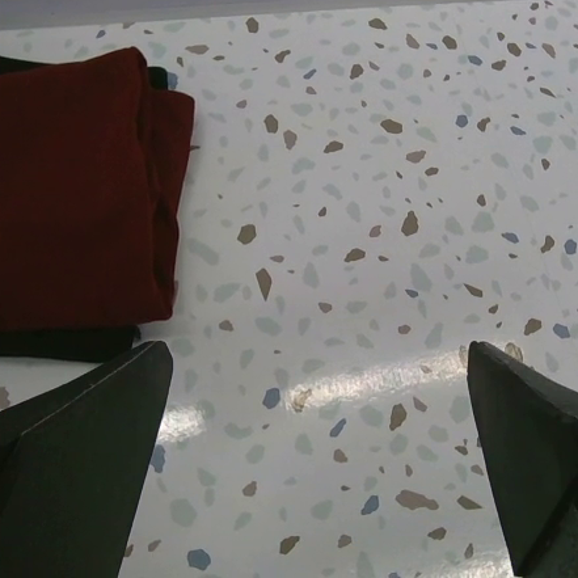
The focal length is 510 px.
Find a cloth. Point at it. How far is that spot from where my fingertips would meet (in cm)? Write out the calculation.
Where the fingertips would meet: at (316, 352), depth ≈ 14.8 cm
Cloth: at (50, 236), depth ≈ 33.9 cm
Ahead = object depth − fingertip depth = 33.9 − 14.8 = 19.1 cm
Right of the fingertips ≈ -18.9 cm
Down from the fingertips ≈ -4.5 cm
Straight-line distance = √(ahead² + right² + down²) = √(19.1² + (-18.9)² + (-4.5)²) = 27.2 cm
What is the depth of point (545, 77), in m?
0.531
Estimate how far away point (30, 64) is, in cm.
44.7
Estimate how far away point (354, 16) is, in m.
0.528
